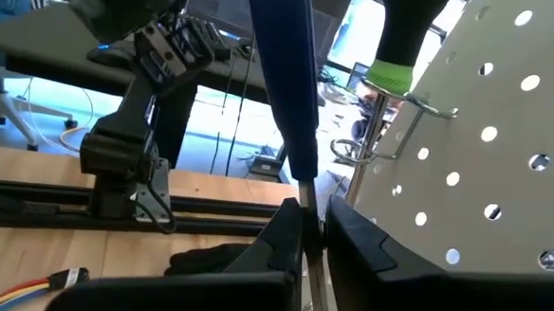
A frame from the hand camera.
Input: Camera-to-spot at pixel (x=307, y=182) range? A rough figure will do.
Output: ~9 cm.
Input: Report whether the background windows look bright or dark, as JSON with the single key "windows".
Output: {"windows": "bright"}
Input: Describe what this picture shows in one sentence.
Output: A black gripper is around the metal shaft of a blue-handled tool, next to a light panel with holes where a black and green handled tool sits in a metal ring holder, with a wooden surface and a bright room behind.
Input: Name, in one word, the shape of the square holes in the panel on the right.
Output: Round
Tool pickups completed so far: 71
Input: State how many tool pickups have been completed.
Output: 71 tool pickups
